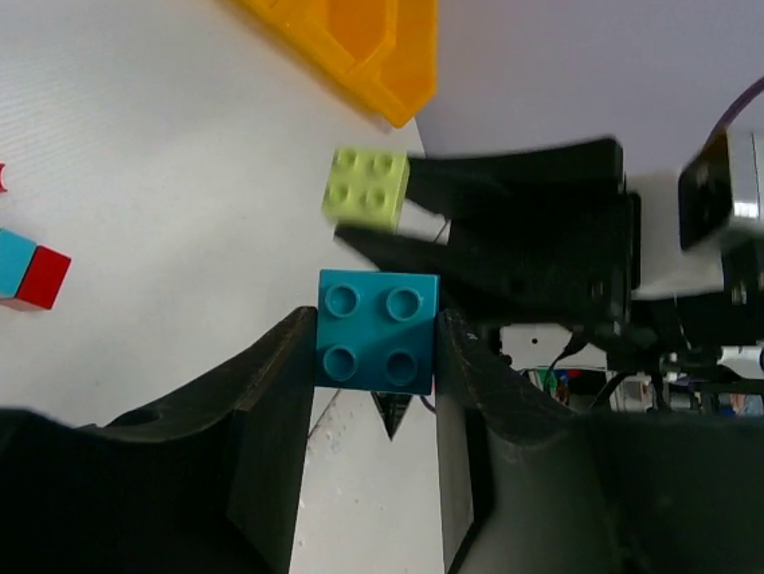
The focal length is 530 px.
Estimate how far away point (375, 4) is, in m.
0.562
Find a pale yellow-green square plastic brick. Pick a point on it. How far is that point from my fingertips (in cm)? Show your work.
Where the fingertips would meet: at (371, 319), depth ≈ 14.9 cm
Pale yellow-green square plastic brick: at (367, 183), depth ≈ 21.4 cm
Forward = object depth − fingertip depth = 21.4 − 14.9 = 6.5 cm
Right of the fingertips ≈ -0.4 cm
Down from the fingertips ≈ -4.8 cm
Total distance = √(forward² + right² + down²) = √(6.5² + (-0.4)² + (-4.8)²) = 8.1 cm
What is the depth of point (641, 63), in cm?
68.2
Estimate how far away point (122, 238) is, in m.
0.357
